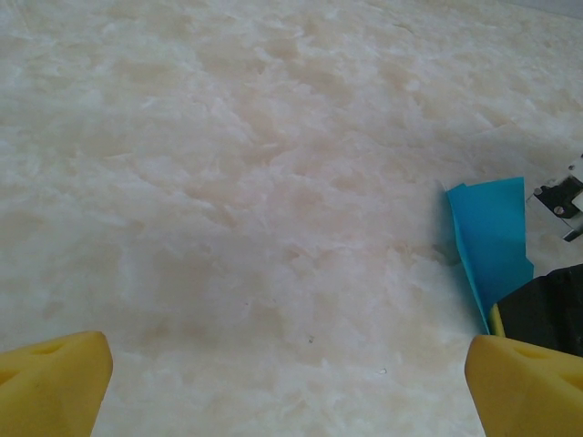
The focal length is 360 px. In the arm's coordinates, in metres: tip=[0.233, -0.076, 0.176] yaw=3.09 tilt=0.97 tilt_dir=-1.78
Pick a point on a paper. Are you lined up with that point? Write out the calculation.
Paper: pixel (488, 209)
Spot straight below the gripper: (231, 388)
Offset right in the picture ≈ 0.207 m
Offset up in the picture ≈ 0.144 m
Picture right, in the arm's axes = (cos(yaw), sin(yaw)) = (cos(3.09), sin(3.09)) = (-0.999, 0.052)
Picture up, in the arm's axes = (-sin(yaw), cos(yaw)) = (-0.052, -0.999)
Move = offset right × picture right + offset up × picture up = 0.207 × (-0.999, 0.052) + 0.144 × (-0.052, -0.999) = (-0.214, -0.133) m
Goal = tip + move = (0.233, -0.076) + (-0.214, -0.133) = (0.019, -0.209) m
Length of the move = √((-0.214)² + (-0.133)²) = 0.252 m
Lined up (within 0.02 m)? 0.252 ≥ 0.02, so no
